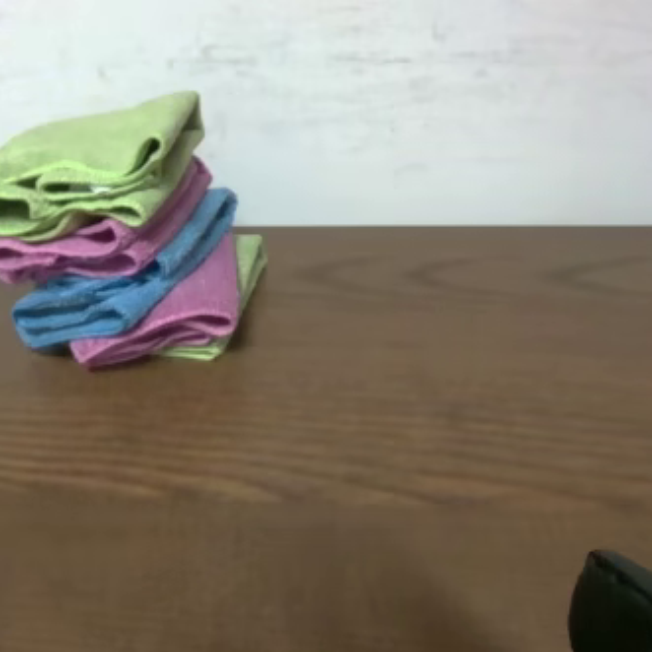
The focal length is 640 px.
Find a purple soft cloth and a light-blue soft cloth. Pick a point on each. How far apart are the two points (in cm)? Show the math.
Purple soft cloth: at (107, 249), depth ≈ 38.7 cm
Light-blue soft cloth: at (81, 306), depth ≈ 40.7 cm
Offset in the image plane ≈ 3.9 cm
Depth offset = 40.7 - 38.7 = 2.0 cm
Total distance = sqrt(offset in the image plane^2 + depth offset^2) = sqrt(3.9^2 + 2.0^2) = 4.4 cm
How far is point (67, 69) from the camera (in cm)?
60.1
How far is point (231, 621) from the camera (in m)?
0.273
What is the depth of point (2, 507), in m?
0.333
